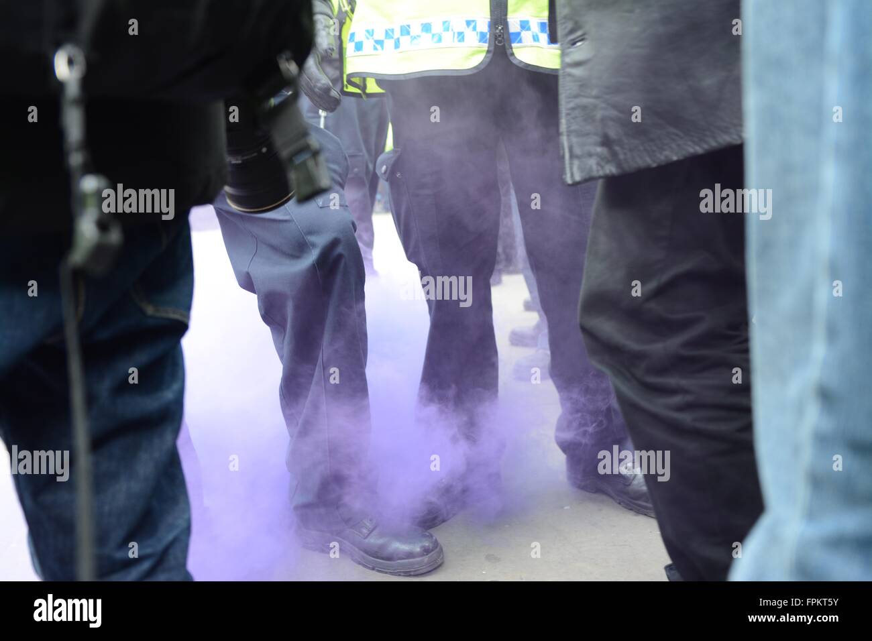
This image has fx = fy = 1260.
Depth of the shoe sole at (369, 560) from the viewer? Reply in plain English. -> The shoe sole at (369, 560) lies at roughly 2.34 m from the camera.
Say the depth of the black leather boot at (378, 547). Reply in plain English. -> The black leather boot at (378, 547) is at a depth of 2.34 m.
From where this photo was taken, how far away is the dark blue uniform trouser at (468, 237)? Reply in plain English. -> Seen from the camera, the dark blue uniform trouser at (468, 237) lies at a depth of 2.59 m.
